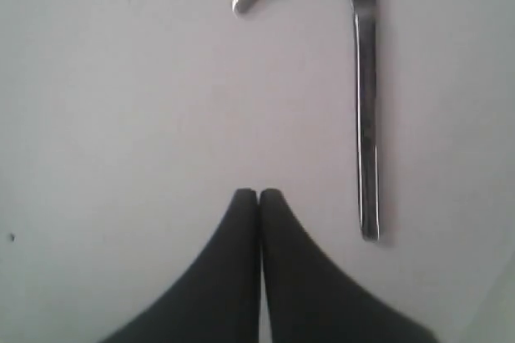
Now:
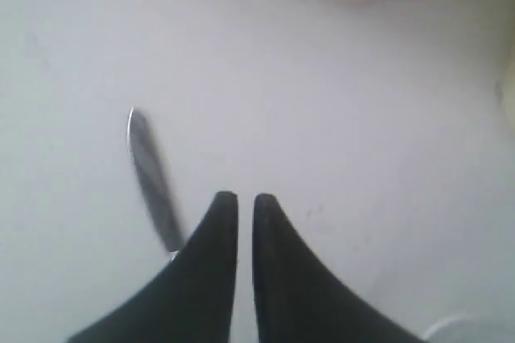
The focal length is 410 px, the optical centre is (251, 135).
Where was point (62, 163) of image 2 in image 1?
out of view
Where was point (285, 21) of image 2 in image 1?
out of view
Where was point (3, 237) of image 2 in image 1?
out of view
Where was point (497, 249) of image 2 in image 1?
out of view
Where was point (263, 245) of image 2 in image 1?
on the gripper
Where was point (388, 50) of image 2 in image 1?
out of view
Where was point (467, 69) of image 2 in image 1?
out of view
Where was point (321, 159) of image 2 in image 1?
out of view
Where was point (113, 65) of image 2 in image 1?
out of view
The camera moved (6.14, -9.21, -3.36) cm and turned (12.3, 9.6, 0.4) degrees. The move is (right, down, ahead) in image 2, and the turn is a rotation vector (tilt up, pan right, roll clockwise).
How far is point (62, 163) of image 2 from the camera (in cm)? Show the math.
Same point in image 1: out of view, so can't triangulate
Depth ≈ 27.2 cm
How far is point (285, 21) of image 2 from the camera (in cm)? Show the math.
Same point in image 1: out of view, so can't triangulate
Depth ≈ 28.9 cm
